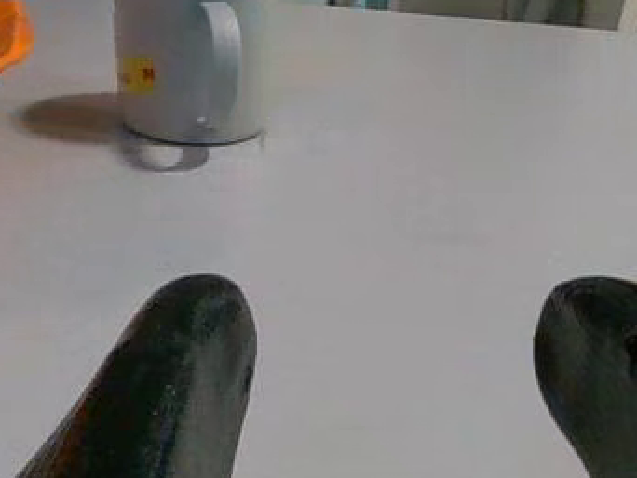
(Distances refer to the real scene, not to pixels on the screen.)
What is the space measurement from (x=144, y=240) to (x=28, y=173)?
79mm

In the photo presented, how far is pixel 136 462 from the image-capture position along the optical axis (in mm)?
62

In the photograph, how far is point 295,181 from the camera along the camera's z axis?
32.7 cm

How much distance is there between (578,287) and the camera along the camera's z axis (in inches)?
3.66

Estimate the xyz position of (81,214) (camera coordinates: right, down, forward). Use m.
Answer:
(-0.089, -0.009, 0.285)

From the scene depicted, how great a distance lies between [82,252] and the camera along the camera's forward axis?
260 millimetres

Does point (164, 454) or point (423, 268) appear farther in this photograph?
point (423, 268)

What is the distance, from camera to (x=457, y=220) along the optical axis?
304 mm

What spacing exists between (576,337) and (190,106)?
277mm

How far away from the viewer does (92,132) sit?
0.364 m

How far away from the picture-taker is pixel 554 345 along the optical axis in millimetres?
97

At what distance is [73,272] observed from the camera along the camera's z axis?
0.246m

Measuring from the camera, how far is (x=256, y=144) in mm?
367

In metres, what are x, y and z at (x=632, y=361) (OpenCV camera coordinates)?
(0.033, 0.013, 0.078)

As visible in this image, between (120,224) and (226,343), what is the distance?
0.203 meters

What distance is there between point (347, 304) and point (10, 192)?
0.148 metres

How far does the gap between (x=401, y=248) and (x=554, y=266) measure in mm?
56

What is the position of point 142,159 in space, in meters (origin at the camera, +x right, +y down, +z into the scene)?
(-0.079, -0.036, 0.339)

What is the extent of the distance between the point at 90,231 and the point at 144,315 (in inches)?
7.89
